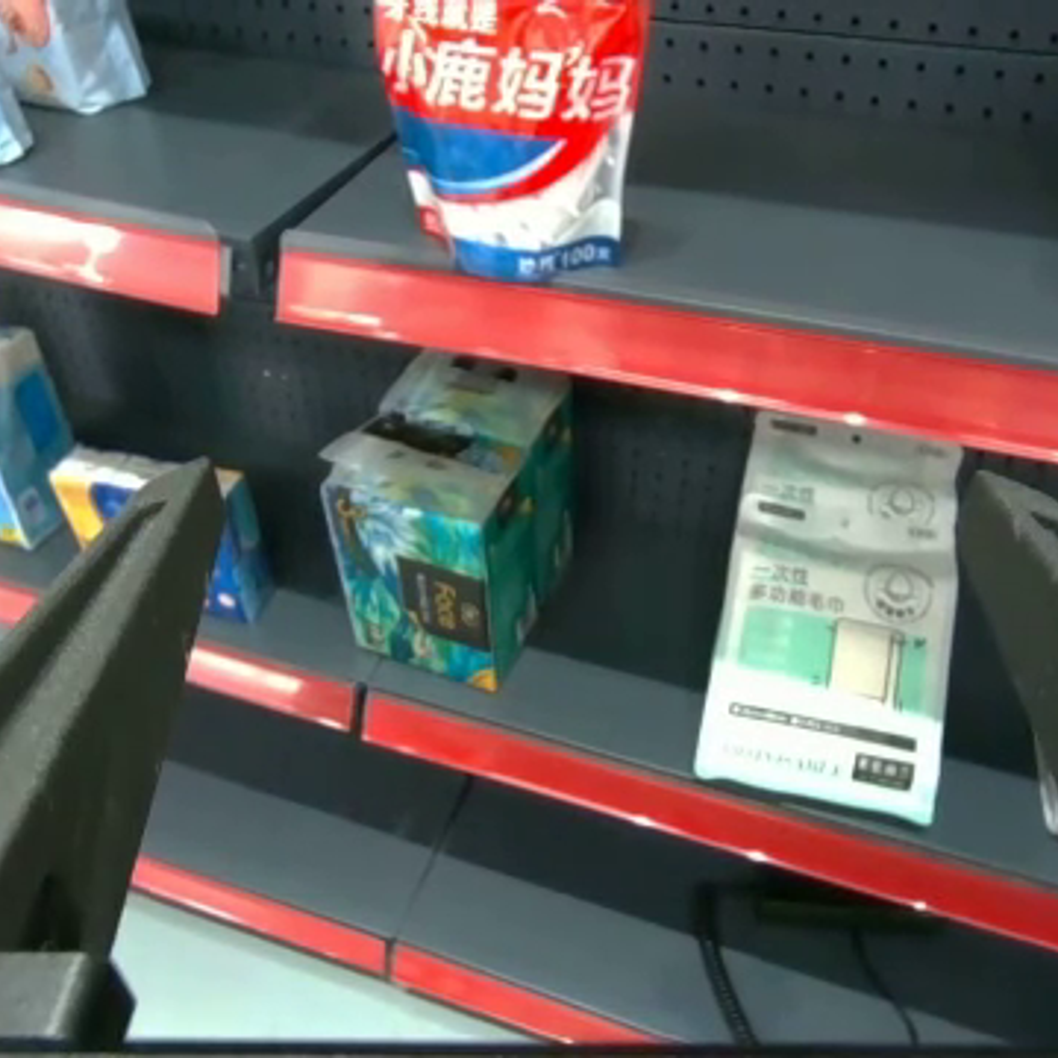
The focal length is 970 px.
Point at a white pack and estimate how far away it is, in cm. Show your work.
Pixel: (824, 709)
Opposite edges: (727, 597), (950, 636)
Size in pixels = sqrt((950 - 727)^2 + (636 - 597)^2) = 226 px
Real size ≈ 16.4 cm
Depth = focal length * real size / size in pixels = 970 * 16.4 / 226 = 70.4 cm
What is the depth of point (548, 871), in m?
1.007
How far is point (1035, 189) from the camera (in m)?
0.569
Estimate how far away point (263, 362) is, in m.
0.884
